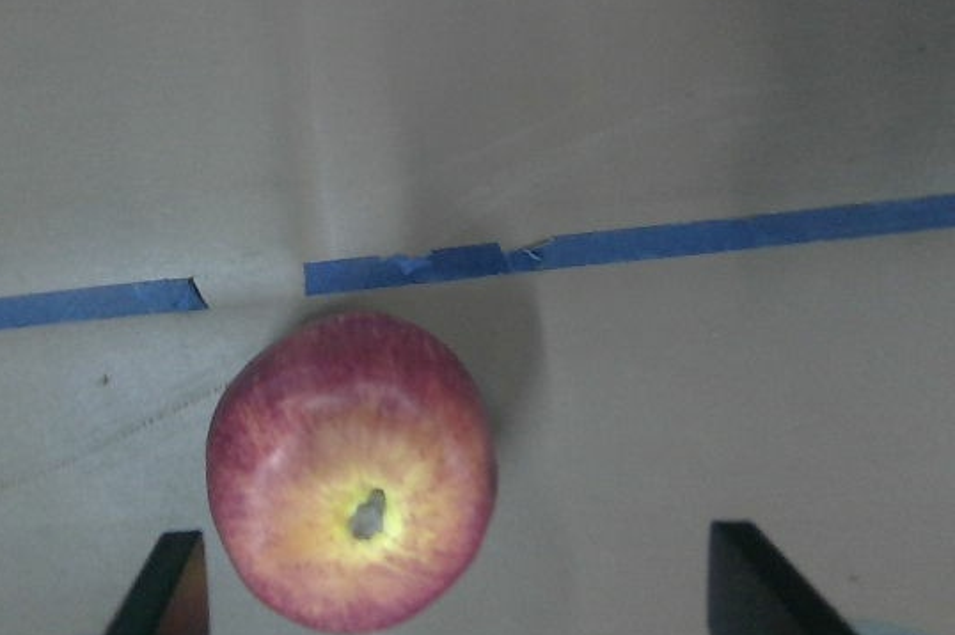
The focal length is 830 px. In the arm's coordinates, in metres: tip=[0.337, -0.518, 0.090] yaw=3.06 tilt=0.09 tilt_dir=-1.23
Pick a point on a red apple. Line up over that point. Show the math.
Red apple: at (354, 469)
Spot straight below the gripper: (447, 490)
Offset right in the picture ≈ -0.022 m
Offset up in the picture ≈ 0.006 m
Picture right, in the arm's axes = (cos(yaw), sin(yaw)) = (cos(3.06), sin(3.06)) = (-0.997, 0.082)
Picture up, in the arm's axes = (-sin(yaw), cos(yaw)) = (-0.082, -0.997)
Move = offset right × picture right + offset up × picture up = -0.022 × (-0.997, 0.082) + 0.006 × (-0.082, -0.997) = (0.021, -0.008) m
Target = tip + move = (0.337, -0.518) + (0.021, -0.008) = (0.358, -0.526) m
Distance to move = √(0.021² + (-0.008)²) = 0.022 m
Already lined up (within 0.02 m)? 0.022 ≥ 0.02, so no
